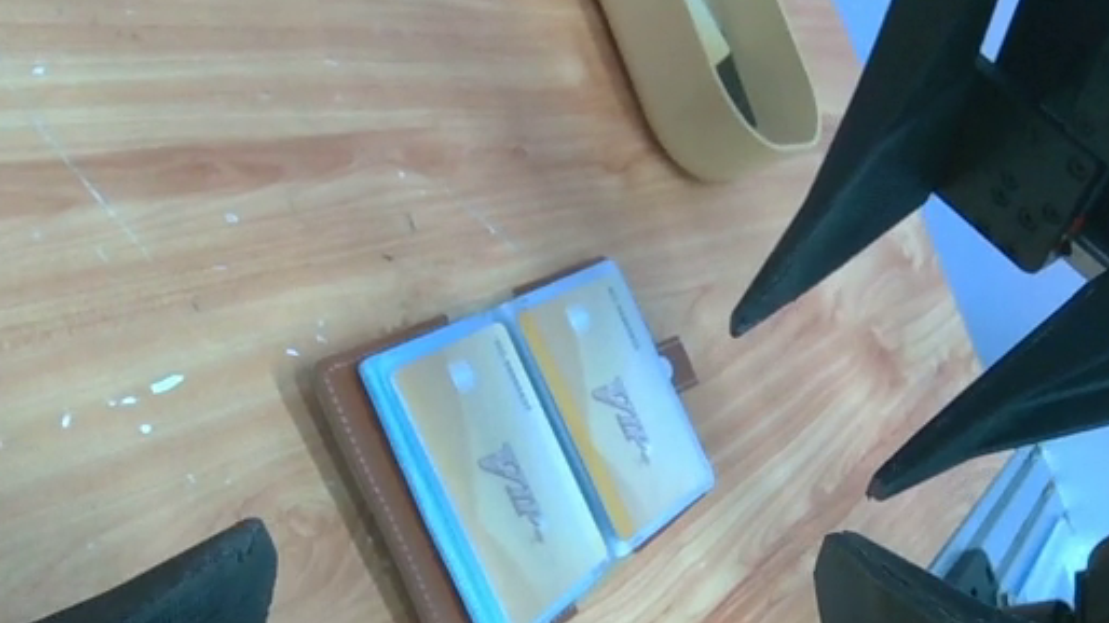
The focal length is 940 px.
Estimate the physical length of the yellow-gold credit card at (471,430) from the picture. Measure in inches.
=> 3.7 inches
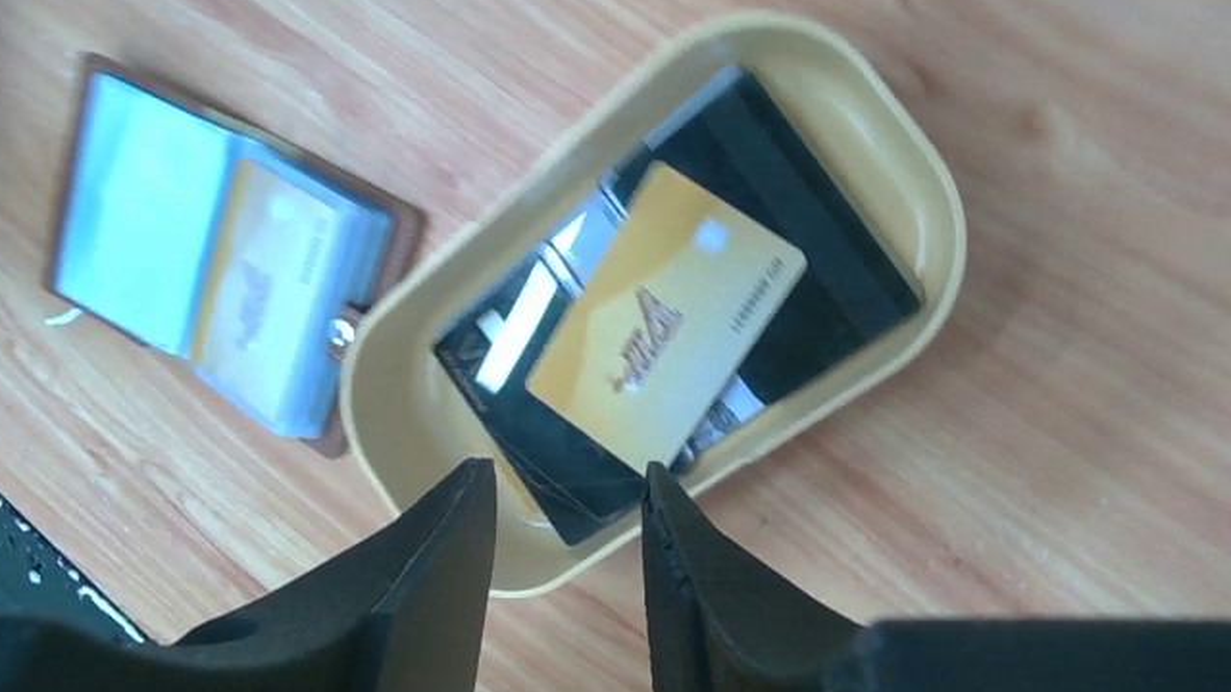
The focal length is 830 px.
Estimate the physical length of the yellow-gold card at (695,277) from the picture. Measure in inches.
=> 3.3 inches
